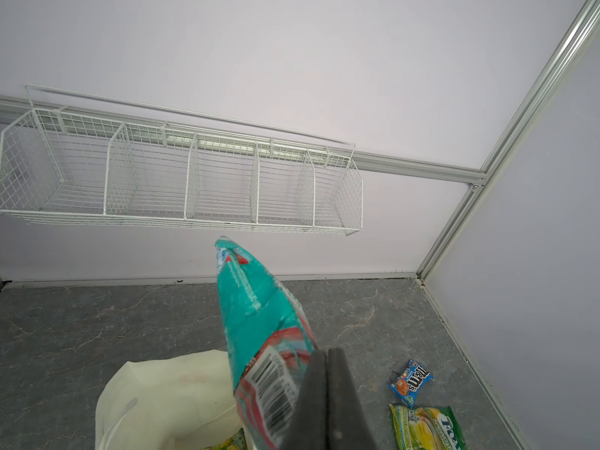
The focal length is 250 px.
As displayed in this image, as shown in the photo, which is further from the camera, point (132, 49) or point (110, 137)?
point (110, 137)

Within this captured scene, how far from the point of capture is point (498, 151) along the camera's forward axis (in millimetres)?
662

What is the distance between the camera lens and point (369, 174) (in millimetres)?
651

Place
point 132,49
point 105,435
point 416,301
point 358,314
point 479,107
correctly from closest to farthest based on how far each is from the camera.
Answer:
point 105,435
point 132,49
point 479,107
point 358,314
point 416,301

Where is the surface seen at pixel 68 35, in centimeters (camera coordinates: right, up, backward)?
(-34.4, 26.6, -40.8)

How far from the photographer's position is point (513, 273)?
63.6 cm

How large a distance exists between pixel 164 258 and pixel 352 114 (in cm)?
57.8

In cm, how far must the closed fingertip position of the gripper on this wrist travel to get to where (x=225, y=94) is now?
50.2

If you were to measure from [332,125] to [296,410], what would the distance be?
553mm

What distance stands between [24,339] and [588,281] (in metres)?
1.167

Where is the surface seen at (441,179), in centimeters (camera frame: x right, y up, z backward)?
(41.1, 12.3, -69.3)

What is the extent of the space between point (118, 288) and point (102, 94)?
1.398 feet

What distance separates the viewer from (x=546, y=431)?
0.554 metres

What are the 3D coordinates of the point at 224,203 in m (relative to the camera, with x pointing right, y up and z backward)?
(-0.176, 0.049, -0.618)

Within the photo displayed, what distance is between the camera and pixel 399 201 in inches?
28.51

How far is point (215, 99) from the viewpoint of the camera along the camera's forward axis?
48.7 cm

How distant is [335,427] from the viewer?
0.060 metres

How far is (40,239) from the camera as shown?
604 mm

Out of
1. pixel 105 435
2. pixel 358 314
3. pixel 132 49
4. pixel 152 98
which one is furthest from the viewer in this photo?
pixel 358 314

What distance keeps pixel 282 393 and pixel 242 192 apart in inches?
21.87

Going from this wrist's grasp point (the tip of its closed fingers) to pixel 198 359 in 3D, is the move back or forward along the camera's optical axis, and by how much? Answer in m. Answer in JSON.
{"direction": "forward", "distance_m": 0.236}

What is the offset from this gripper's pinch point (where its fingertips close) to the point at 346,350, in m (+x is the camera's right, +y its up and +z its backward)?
(0.113, -0.250, -0.545)

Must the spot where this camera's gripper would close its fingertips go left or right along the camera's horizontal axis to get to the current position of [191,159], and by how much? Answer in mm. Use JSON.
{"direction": "left", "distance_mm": 196}

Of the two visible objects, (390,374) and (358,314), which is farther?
(358,314)

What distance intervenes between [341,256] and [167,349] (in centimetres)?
50.8

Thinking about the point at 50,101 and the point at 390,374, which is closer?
the point at 50,101

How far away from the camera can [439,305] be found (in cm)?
85.8
